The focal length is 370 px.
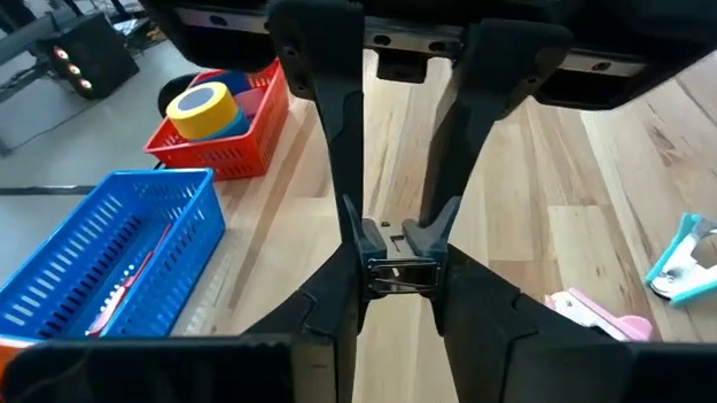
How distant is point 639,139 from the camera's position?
0.30 meters

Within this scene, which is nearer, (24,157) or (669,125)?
(669,125)

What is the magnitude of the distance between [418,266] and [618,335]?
16.1 centimetres

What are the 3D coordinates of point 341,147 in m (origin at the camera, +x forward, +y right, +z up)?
(0.115, -0.005, 0.017)

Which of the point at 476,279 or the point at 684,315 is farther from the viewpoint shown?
the point at 684,315

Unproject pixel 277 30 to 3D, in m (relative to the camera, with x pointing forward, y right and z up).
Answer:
(0.113, -0.025, 0.052)

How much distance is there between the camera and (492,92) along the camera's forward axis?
11.4 cm

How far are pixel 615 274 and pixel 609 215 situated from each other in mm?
51

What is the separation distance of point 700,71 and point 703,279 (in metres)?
0.25

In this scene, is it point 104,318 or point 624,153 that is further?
point 624,153

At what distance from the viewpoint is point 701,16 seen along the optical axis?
0.10 m

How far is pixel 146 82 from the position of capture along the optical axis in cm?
303.8

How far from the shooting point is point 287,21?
10.8cm

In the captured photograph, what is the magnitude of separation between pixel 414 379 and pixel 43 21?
3971 mm

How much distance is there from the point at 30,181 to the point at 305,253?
282.8cm

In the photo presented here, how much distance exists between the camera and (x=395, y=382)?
0.699 ft

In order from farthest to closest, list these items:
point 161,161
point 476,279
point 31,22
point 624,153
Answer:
point 31,22, point 161,161, point 624,153, point 476,279

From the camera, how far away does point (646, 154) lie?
0.29 meters

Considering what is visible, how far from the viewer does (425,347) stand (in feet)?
0.73

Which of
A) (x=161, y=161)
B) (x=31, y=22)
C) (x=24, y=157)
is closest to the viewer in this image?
(x=161, y=161)

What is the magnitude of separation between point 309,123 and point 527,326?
0.39 metres

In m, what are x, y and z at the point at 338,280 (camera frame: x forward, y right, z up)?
(0.080, -0.004, -0.017)

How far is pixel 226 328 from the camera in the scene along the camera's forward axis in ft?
0.86
